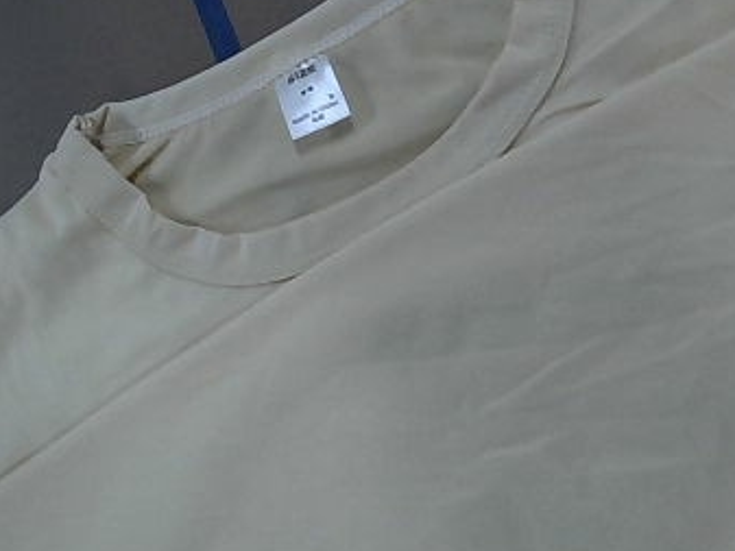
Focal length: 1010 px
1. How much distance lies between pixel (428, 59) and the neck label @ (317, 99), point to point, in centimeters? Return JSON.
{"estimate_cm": 4}
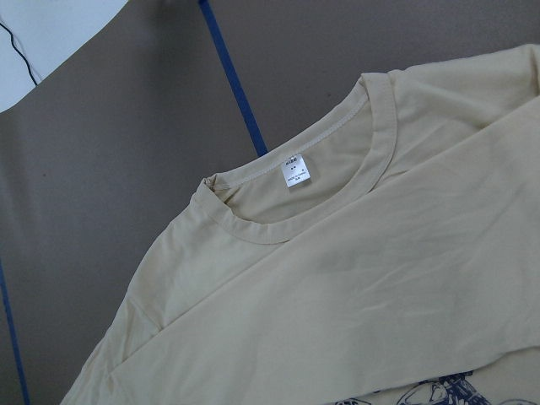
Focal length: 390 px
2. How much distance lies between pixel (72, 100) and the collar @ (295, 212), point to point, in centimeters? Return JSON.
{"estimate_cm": 32}
